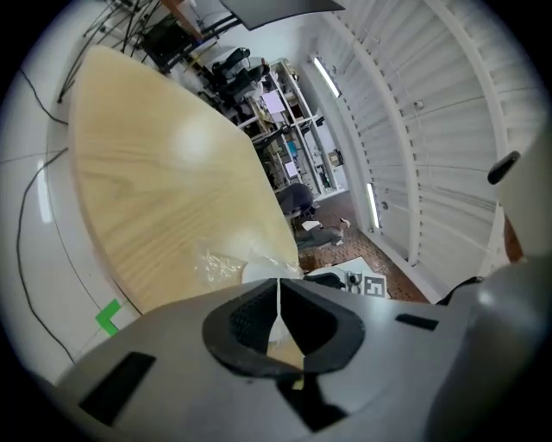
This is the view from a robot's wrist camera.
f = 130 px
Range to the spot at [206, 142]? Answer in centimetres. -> 19.4 centimetres.
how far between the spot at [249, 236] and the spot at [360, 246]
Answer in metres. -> 4.139 metres.
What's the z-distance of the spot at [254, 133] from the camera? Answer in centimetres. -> 319.5 centimetres.
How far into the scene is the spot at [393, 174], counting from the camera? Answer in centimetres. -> 217.7 centimetres.
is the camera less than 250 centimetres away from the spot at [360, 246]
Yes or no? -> No.
